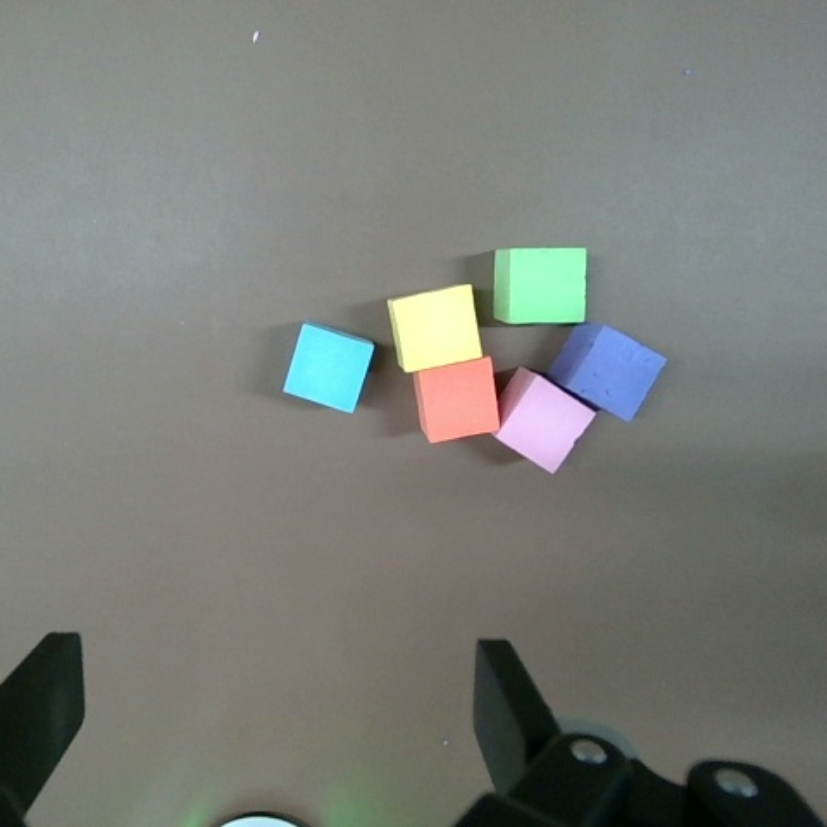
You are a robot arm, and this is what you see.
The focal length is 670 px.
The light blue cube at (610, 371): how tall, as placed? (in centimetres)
5.9 centimetres
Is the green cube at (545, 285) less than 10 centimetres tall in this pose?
yes
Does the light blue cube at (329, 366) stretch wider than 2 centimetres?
yes
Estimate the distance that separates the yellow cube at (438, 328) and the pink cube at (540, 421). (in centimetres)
11.5 centimetres
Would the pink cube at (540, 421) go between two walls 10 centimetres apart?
yes
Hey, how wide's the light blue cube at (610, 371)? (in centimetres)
7.5 centimetres
